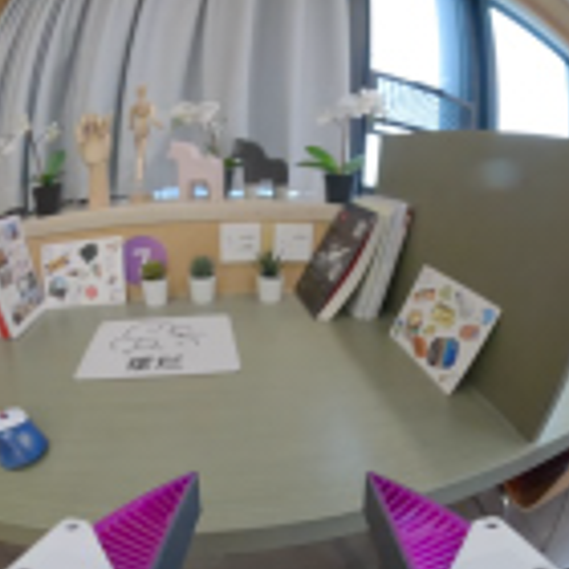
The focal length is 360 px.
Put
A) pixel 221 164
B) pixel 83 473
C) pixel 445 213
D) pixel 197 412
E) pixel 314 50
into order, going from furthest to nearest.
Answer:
pixel 314 50 → pixel 221 164 → pixel 445 213 → pixel 197 412 → pixel 83 473

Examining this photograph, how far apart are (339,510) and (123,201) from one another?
889 mm

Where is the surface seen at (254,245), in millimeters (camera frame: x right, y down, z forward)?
(-68, -89, 804)

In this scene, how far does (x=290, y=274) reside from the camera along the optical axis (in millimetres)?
842

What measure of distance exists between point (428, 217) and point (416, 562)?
627 mm

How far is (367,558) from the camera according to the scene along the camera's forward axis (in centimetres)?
81.5

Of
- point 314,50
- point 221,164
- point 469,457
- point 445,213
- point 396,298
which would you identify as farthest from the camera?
point 314,50

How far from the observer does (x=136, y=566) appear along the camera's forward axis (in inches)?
2.70

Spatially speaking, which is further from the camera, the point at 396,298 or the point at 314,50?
the point at 314,50

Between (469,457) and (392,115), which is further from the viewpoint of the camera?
(392,115)

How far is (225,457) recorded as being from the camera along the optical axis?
344 mm

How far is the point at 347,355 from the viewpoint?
573mm

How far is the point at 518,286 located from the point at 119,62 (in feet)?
3.983

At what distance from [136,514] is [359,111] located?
0.810 metres

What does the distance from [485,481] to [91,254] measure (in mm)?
844

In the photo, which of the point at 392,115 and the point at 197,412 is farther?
the point at 392,115

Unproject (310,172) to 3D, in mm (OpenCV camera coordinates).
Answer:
(91, -388, 1184)

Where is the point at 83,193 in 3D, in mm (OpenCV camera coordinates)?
(-596, -299, 925)

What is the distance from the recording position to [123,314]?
0.687 meters

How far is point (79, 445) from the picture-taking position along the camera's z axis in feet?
1.090

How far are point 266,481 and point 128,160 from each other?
1004 millimetres

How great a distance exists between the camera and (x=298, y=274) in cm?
84.7

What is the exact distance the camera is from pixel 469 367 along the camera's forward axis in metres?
0.501
